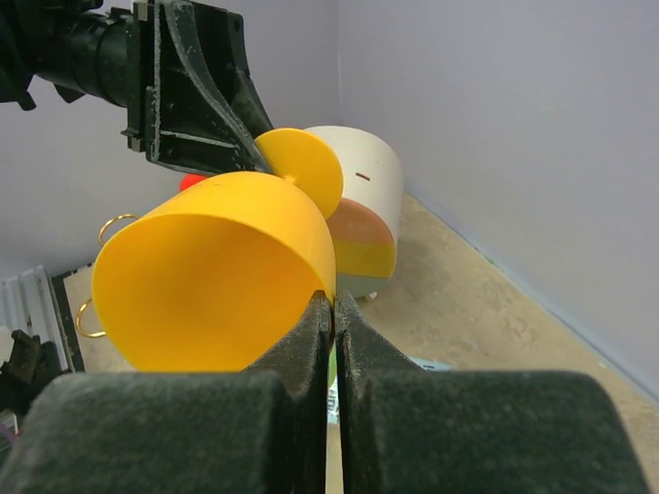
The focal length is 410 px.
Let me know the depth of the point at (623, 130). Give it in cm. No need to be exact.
Roughly 48 cm from the viewpoint.
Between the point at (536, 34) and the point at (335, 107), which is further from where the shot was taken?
The point at (335, 107), by depth.
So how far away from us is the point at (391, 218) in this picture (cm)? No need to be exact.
About 58 cm.
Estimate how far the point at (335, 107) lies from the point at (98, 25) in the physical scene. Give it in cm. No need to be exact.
Roughly 76 cm.
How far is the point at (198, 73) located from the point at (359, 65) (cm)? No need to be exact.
Estimated: 69 cm.
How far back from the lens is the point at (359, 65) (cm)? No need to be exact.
86 cm or so.
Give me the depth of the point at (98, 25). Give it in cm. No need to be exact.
About 26 cm from the camera.
